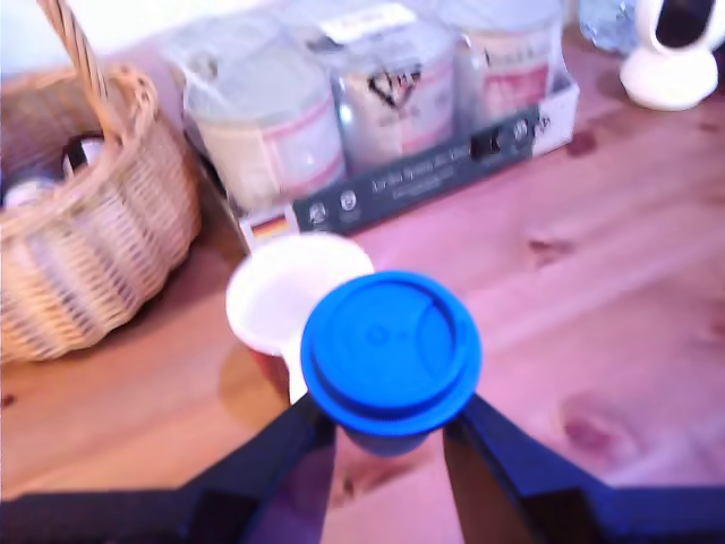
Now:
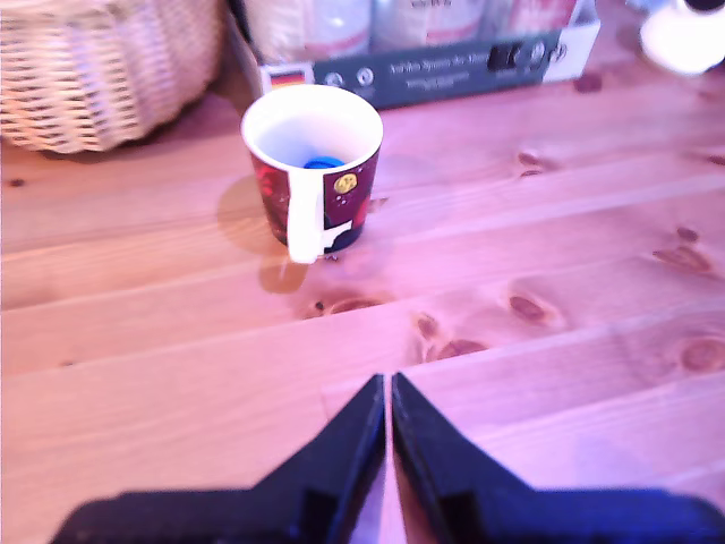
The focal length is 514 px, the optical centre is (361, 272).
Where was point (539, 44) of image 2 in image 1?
[520, 123]
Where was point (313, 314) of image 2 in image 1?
[342, 499]
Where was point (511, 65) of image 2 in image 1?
[496, 149]
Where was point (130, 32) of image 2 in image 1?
[97, 228]
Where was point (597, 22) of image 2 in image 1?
[574, 85]
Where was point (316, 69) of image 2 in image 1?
[296, 208]
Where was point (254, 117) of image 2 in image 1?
[235, 290]
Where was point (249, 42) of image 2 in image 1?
[225, 196]
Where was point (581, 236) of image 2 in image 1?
[623, 327]
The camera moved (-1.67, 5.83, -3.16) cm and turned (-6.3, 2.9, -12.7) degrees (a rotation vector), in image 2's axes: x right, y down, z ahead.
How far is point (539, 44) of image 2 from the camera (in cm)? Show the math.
Same point in image 1: (520, 123)
Lens distortion: small
Corrected for the turn = (520, 123) rotated by (6.3, -2.9, 12.7) degrees = (533, 100)
Parallax in y = 100 - 44 = 56 px
Pixels from centre = 100 - 272 = -172 px
Depth = (focal length * move down - pixels from centre * move ahead) / parallax = (514 * 5.83 - (-172) * (-3.16)) / 56 = (2996.62 - 543.52) / 56 = 2453.1 / 56 = 43.8 cm
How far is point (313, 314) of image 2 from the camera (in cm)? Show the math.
Same point in image 1: (342, 499)
Lens distortion: small
Corrected for the turn = (342, 499) rotated by (6.3, -2.9, 12.7) degrees = (276, 424)
Parallax in y = 424 - 314 = 110 px
Pixels from centre = 424 - 272 = 152 px
Depth = (focal length * move down - pixels from centre * move ahead) / parallax = (514 * 5.83 - 152 * (-3.16)) / 110 = (2996.62 - (-480.32)) / 110 = 3476.94 / 110 = 31.6 cm
